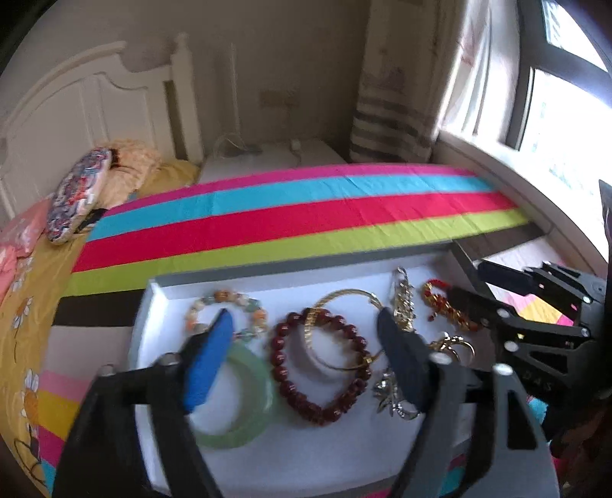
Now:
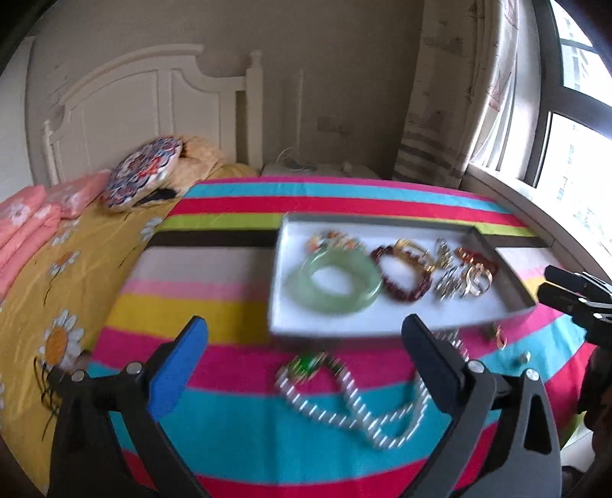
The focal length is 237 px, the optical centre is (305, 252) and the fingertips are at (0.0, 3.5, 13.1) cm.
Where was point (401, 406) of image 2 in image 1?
out of view
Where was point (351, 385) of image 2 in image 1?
out of view
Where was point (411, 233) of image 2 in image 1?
[350, 271]
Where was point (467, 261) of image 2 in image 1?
[439, 307]
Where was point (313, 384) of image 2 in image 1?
out of view
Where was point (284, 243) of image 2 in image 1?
[149, 327]
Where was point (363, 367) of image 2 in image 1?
out of view
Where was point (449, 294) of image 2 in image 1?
[394, 401]
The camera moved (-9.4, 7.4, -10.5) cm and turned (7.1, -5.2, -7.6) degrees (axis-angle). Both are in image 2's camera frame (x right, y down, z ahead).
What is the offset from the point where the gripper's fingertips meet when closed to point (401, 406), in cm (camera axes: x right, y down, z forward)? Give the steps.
In image 1: out of view, so can't triangulate
Depth by eye ≈ 13.3 cm
Right of the camera ≈ 6.9 cm
Down from the camera ≈ 11.0 cm
From the fingertips = (right, down, depth) - fingertips = (6.9, 11.0, 13.3) - (0.0, 3.5, 13.1) = (6.9, 7.5, 0.2) cm
Between the fingers? no
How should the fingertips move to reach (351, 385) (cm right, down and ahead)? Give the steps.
In image 1: out of view, so can't triangulate
Depth by eye ≈ 14.7 cm
Right of the camera ≈ 3.3 cm
Down from the camera ≈ 9.5 cm
From the fingertips = (right, down, depth) - fingertips = (3.3, 9.5, 14.7) - (0.0, 3.5, 13.1) = (3.3, 6.0, 1.6) cm
Between the fingers? no
